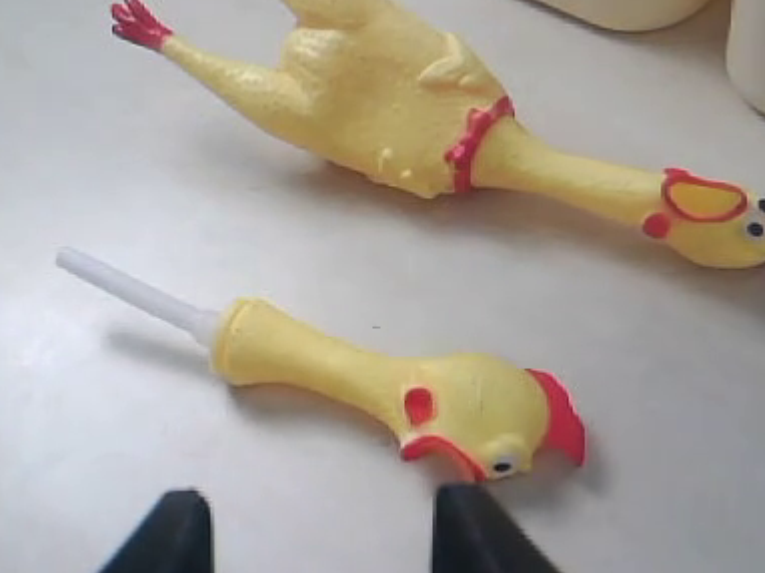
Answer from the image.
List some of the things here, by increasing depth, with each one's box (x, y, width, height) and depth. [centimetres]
yellow rubber chicken: [56, 248, 531, 233]; 40.0 cm
yellow chicken head toy: [389, 355, 198, 126]; 40.1 cm

